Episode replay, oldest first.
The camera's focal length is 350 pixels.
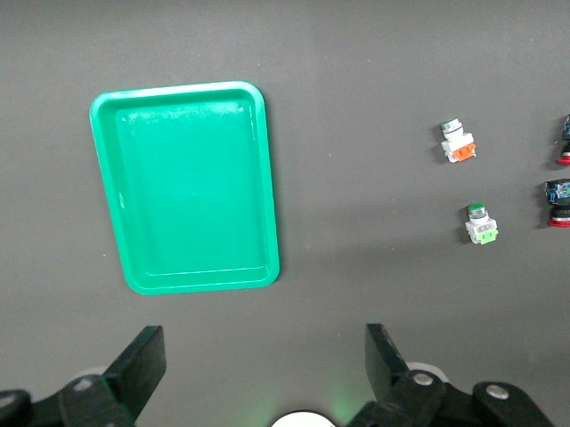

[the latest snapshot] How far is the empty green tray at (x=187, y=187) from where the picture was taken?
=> About 572 millimeters from the camera.
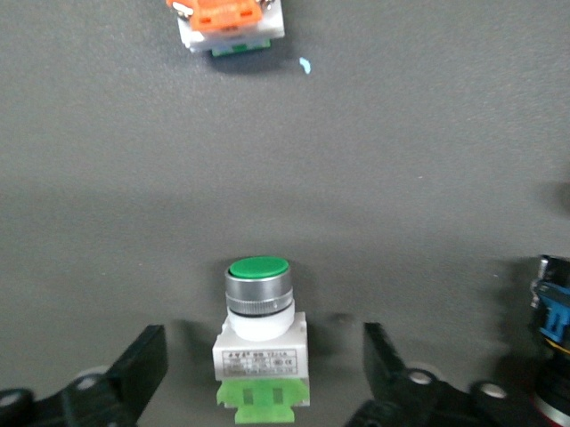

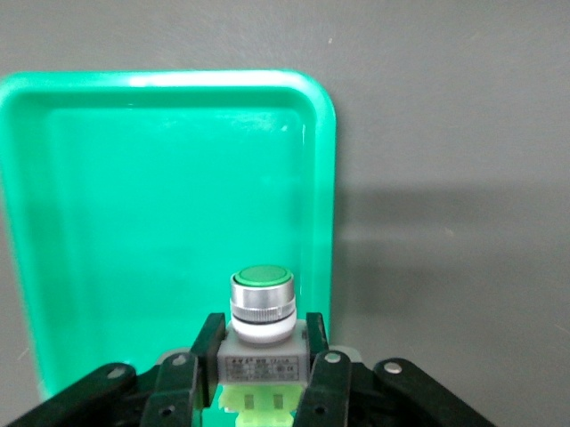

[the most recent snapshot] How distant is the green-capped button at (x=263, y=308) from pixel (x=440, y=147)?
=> They're about 199 millimeters apart.
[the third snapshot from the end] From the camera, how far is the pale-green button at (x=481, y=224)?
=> Its depth is about 559 millimeters.
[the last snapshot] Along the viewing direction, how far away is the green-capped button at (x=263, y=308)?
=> It's about 141 millimeters away.
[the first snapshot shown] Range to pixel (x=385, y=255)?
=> It's roughly 603 millimeters from the lens.
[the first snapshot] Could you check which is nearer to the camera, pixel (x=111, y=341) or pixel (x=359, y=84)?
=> It looks like pixel (x=359, y=84) is nearer.
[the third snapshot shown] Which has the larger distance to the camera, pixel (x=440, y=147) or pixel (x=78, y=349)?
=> Probably pixel (x=78, y=349).
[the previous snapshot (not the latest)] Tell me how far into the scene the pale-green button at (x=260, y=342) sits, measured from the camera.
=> I'd say 136 millimeters.
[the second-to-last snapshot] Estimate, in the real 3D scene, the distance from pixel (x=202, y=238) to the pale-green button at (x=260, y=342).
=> Around 52 millimeters.
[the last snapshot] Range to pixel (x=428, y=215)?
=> Close to 278 millimeters.
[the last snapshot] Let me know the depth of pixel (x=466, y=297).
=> Roughly 292 millimeters from the viewpoint.
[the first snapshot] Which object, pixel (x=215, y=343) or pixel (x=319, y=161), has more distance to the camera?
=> Pixel (x=215, y=343) is the more distant one.
